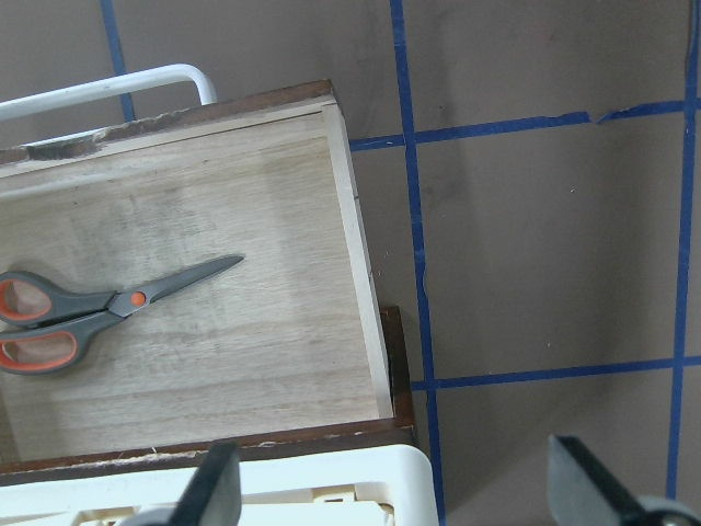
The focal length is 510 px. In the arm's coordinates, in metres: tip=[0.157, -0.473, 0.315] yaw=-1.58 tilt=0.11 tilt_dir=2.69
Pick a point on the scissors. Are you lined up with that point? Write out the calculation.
Scissors: at (61, 320)
Spot straight below the gripper: (383, 259)
Gap right in the image ≈ -0.233 m
Gap up in the image ≈ -0.018 m
Image right, in the arm's axes = (cos(yaw), sin(yaw)) = (cos(-1.58), sin(-1.58)) = (-0.009, -1.000)
Image up, in the arm's axes = (-sin(yaw), cos(yaw)) = (1.000, -0.009)
Move = gap right · image right + gap up · image up = -0.233 · (-0.009, -1.000) + (-0.018) · (1.000, -0.009) = (-0.016, 0.233) m
New position = tip + move = (0.157, -0.473) + (-0.016, 0.233) = (0.141, -0.240) m
Length of the move = √((-0.016)² + 0.233²) = 0.234 m
Lined up (within 0.02 m)? 0.234 ≥ 0.02, so no
